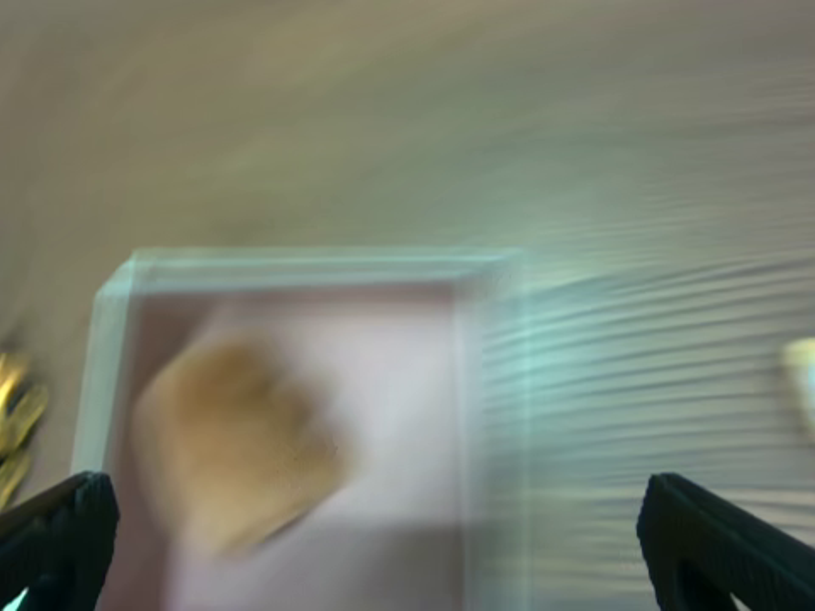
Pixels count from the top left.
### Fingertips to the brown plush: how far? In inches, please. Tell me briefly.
Around 7.6 in, I'd say.

